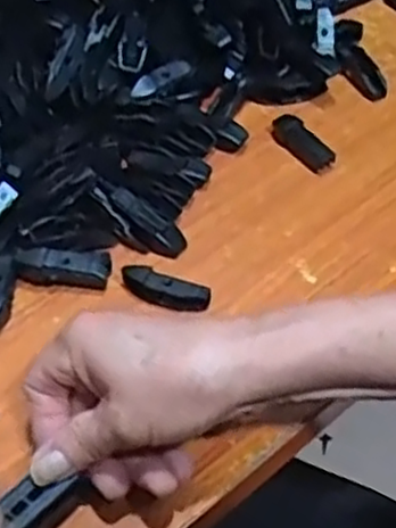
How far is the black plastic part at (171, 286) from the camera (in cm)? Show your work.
Edges: (120, 273), (209, 304)
Actual span ≈ 5.5 cm
Span in pixels = √((209 - 120)² + (304 - 273)²) = 94 px
Focal length ≈ 810 px
Depth = focal length · actual span / span in pixels = 810 · 5.5 / 94 = 47.4 cm
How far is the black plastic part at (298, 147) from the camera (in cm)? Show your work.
Edges: (276, 118), (328, 169)
Actual span ≈ 4.9 cm
Span in pixels = √((328 - 276)² + (169 - 118)²) = 73 px
Depth = focal length · actual span / span in pixels = 810 · 4.9 / 73 = 54.4 cm
